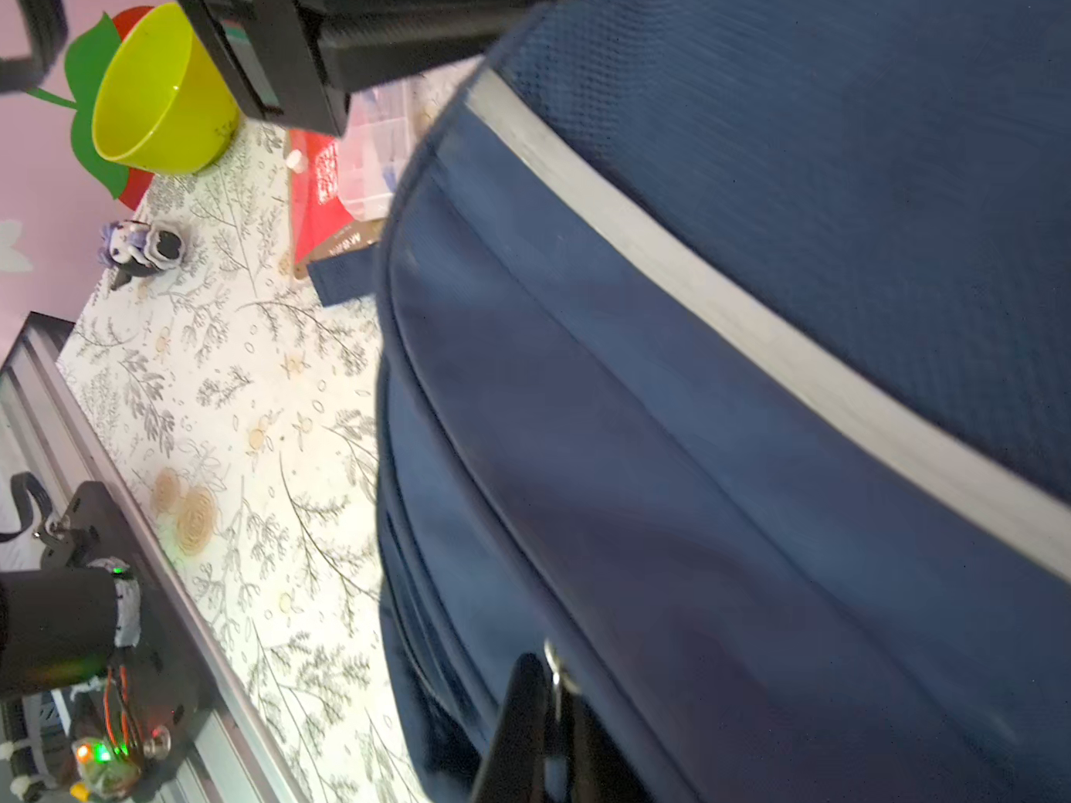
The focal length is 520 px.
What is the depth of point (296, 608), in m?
0.273
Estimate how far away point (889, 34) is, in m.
0.090
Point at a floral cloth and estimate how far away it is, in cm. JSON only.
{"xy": [217, 374], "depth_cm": 34.1}
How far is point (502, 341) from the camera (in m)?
0.111
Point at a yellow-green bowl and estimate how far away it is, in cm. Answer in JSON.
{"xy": [165, 117], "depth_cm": 33.6}
